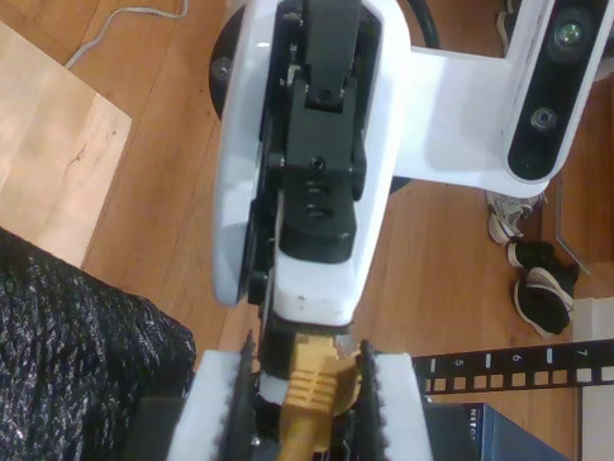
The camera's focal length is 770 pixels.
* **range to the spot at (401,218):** 249 cm.
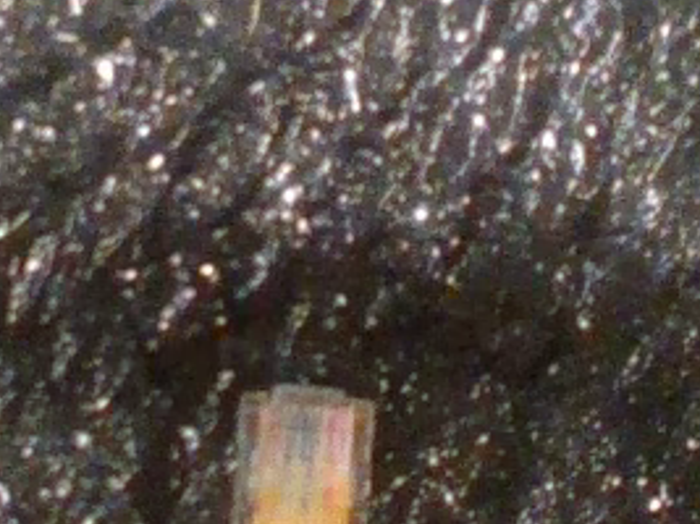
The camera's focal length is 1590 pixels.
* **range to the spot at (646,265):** 14 cm.
